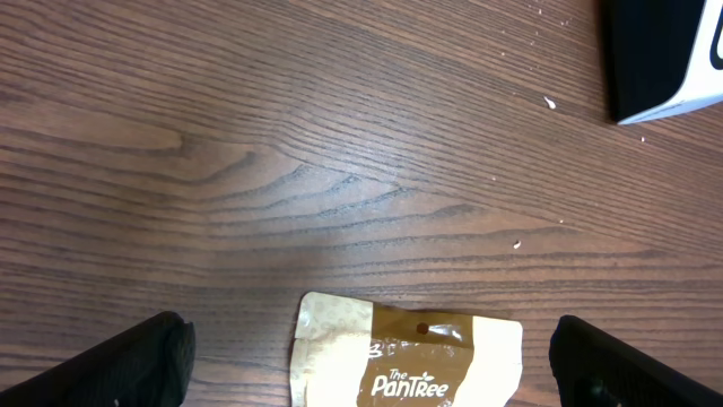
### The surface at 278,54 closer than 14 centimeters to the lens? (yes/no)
No.

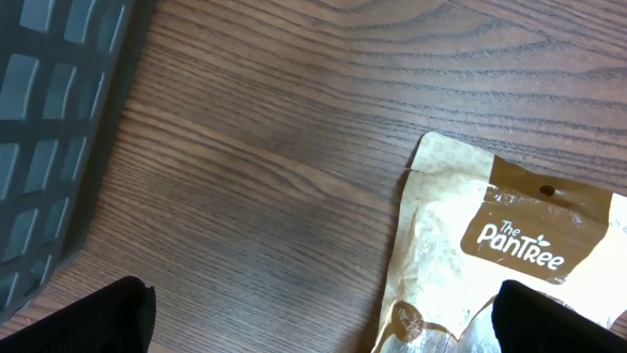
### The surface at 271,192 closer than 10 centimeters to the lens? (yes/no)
No.

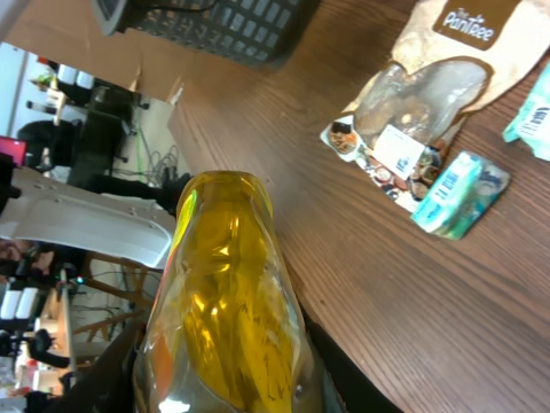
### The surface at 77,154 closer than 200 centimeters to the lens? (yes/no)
No.

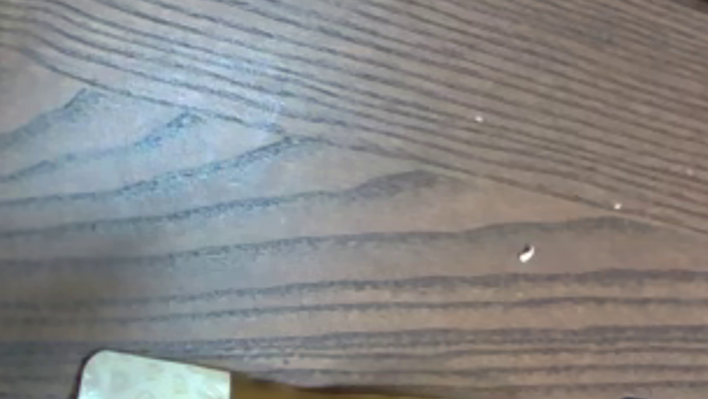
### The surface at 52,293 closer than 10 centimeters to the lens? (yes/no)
No.

